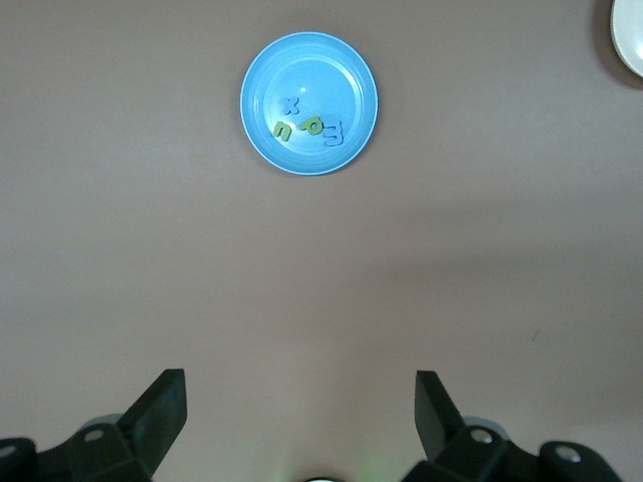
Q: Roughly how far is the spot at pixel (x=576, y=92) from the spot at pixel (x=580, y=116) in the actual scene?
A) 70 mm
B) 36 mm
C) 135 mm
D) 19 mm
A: B
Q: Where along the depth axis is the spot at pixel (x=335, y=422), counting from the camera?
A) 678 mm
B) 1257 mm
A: A
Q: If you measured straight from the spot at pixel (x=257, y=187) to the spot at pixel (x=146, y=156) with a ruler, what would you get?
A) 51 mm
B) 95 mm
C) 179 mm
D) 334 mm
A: C
